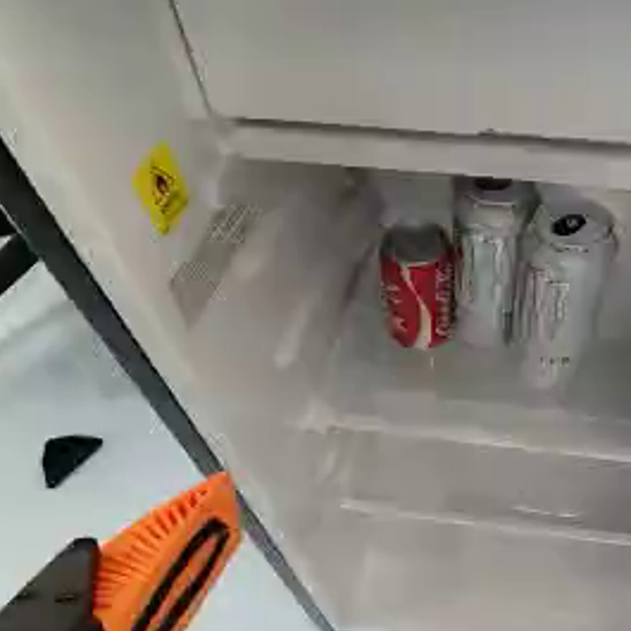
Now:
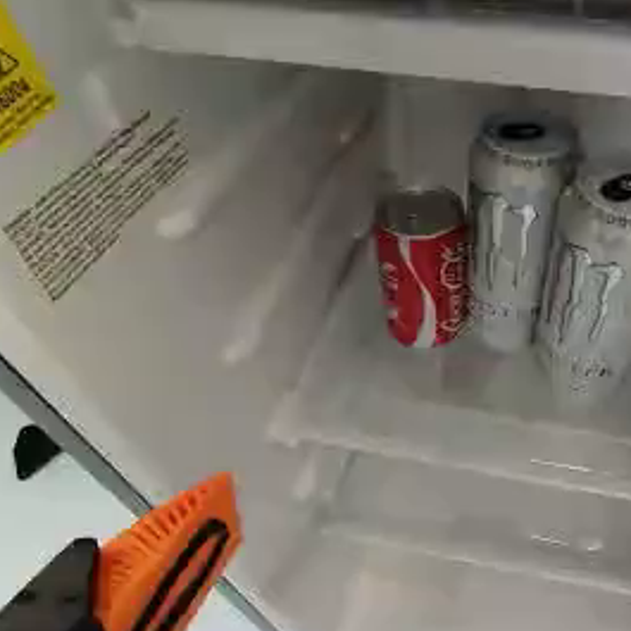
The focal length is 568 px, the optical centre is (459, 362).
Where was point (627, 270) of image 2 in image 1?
[574, 284]
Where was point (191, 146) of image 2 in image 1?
[255, 213]
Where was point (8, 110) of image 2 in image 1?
[169, 211]
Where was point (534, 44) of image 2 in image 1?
[500, 156]
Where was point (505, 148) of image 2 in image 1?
[480, 197]
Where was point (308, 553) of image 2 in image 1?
[329, 525]
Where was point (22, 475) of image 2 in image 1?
[51, 483]
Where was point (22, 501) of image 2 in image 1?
[54, 504]
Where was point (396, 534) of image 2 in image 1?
[402, 506]
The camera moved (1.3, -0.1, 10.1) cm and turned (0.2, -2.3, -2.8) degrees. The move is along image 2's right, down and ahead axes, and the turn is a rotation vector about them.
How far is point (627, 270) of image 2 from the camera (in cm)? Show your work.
In image 1: (574, 284)
Lens distortion: small
Without the rotation = (574, 284) rotated by (-0.2, 2.3, 2.8) degrees = (602, 292)
Disparity in x = 602 − 627 = -25 px
Pixels from centre = 602 − 459 = 143 px
Depth = (focal length × move right − pixels from centre × move ahead) / disparity = (568 × 1.3 − 143 × 10.1) / (-25) = (738.4 − 1444.3) / (-25) = -705.9 / (-25) = 28.2 cm
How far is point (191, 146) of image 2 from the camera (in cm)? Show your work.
In image 1: (255, 213)
Lens distortion: small
Without the rotation = (255, 213) rotated by (-0.2, 2.3, 2.8) degrees = (288, 208)
Disparity in x = 288 − 191 = 97 px
Pixels from centre = 288 − 459 = -171 px
Depth = (focal length × move right − pixels from centre × move ahead) / disparity = (568 × 1.3 − (-171) × 10.1) / 97 = (738.4 − (-1727.1)) / 97 = 2465.5 / 97 = 25.4 cm
